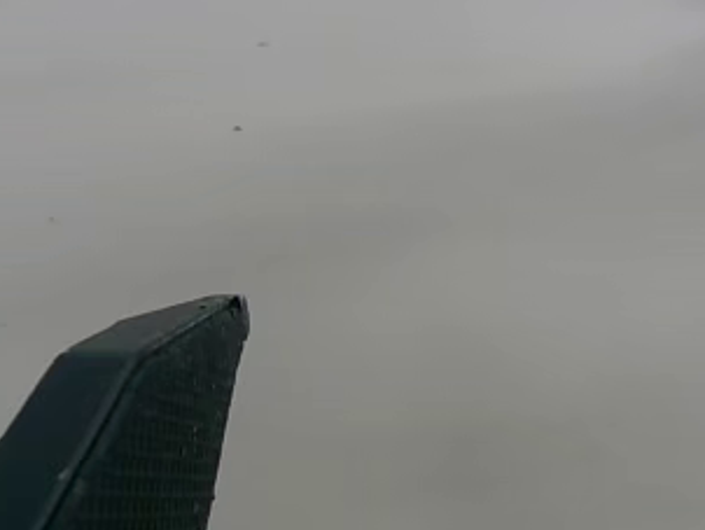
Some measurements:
The 3D distance between the surface at (580,365) and the surface at (647,381) comes to 2 cm.
Straight-line distance, the surface at (608,187) to the surface at (260,47): 18 cm.
Looking at the surface at (575,426) and the surface at (260,47), what sits nearer the lens is the surface at (575,426).
Comparing how far the surface at (638,475) and the surface at (570,246) are from the camera, the farther is the surface at (570,246).
Checking the surface at (608,187) against the surface at (647,381), the one with less depth is the surface at (647,381).
From the lens, the surface at (580,365) is about 24 cm away.
